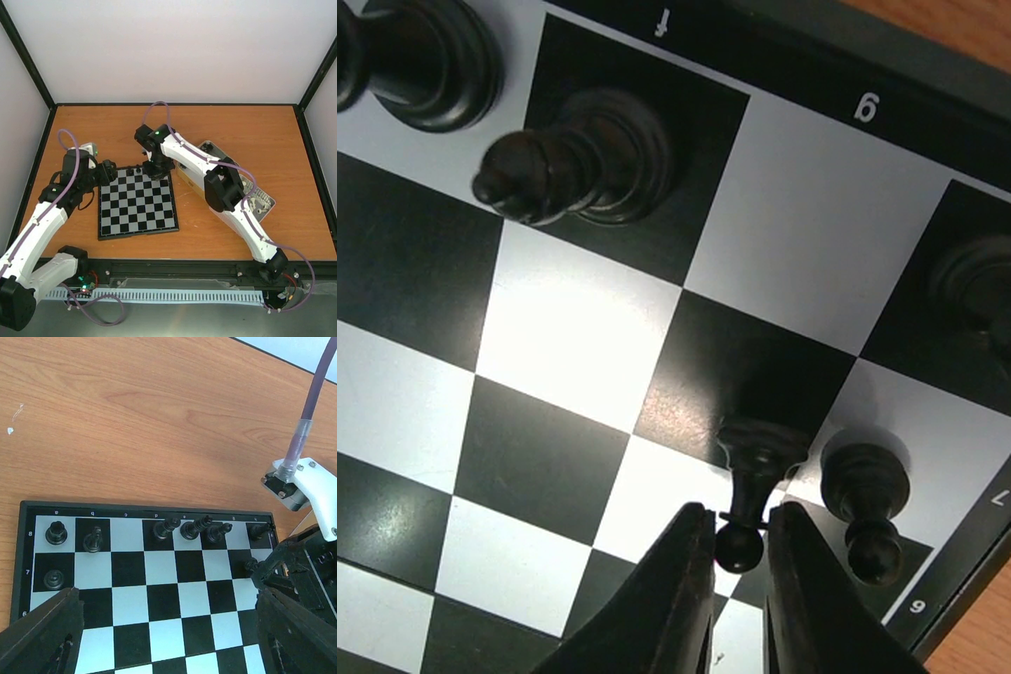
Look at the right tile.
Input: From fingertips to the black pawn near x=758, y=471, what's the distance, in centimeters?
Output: 1.2 cm.
